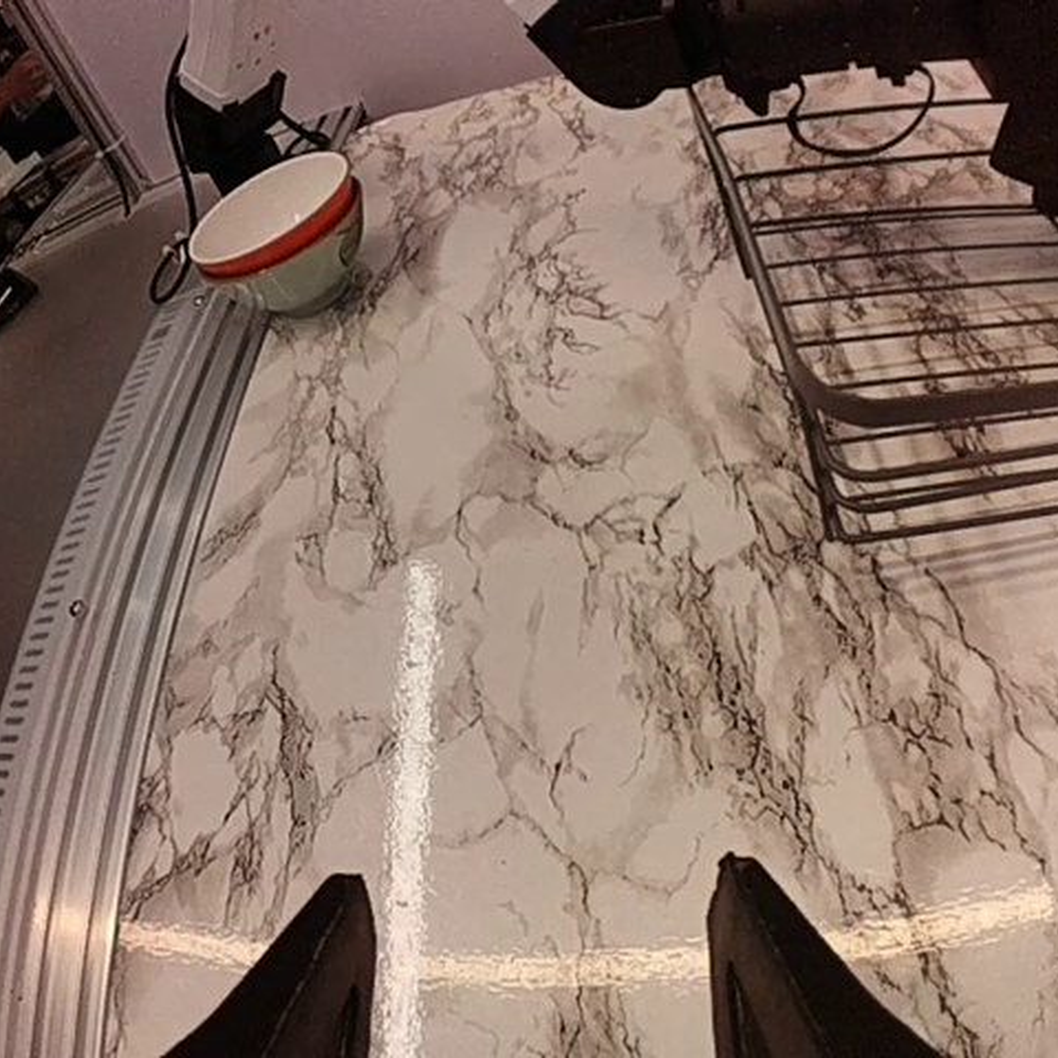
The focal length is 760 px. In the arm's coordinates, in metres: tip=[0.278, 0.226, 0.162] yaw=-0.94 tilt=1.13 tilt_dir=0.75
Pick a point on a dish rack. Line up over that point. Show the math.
Dish rack: at (990, 351)
Spot straight below the gripper: (651, 969)
Gap right in the image ~ 0.196 m
Gap up in the image ~ 0.242 m
Image right, in the arm's axes = (cos(yaw), sin(yaw)) = (cos(-0.94), sin(-0.94)) = (0.590, -0.808)
Image up, in the arm's axes = (-sin(yaw), cos(yaw)) = (0.808, 0.590)
Move = gap right * image right + gap up * image up = 0.196 * (0.590, -0.808) + 0.242 * (0.808, 0.590) = (0.311, -0.016) m
New position = tip + move = (0.278, 0.226) + (0.311, -0.016) = (0.589, 0.210) m
Length of the move = sqrt(0.311**2 + (-0.016)**2) = 0.311 m
Lined up to begin with (within 0.02 m)? 0.311 >= 0.02, so no
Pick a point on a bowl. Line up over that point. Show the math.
Bowl: at (300, 285)
Spot straight below the gripper: (651, 969)
Gap right in the image ~ -0.172 m
Gap up in the image ~ 0.370 m
Image right, in the arm's axes = (cos(yaw), sin(yaw)) = (cos(-0.94), sin(-0.94)) = (0.590, -0.808)
Image up, in the arm's axes = (-sin(yaw), cos(yaw)) = (0.808, 0.590)
Move = gap right * image right + gap up * image up = -0.172 * (0.590, -0.808) + 0.370 * (0.808, 0.590) = (0.197, 0.357) m
New position = tip + move = (0.278, 0.226) + (0.197, 0.357) = (0.475, 0.583) m
Length of the move = sqrt(0.197**2 + 0.357**2) = 0.408 m
Lined up to begin with (within 0.02 m)? 0.408 >= 0.02, so no
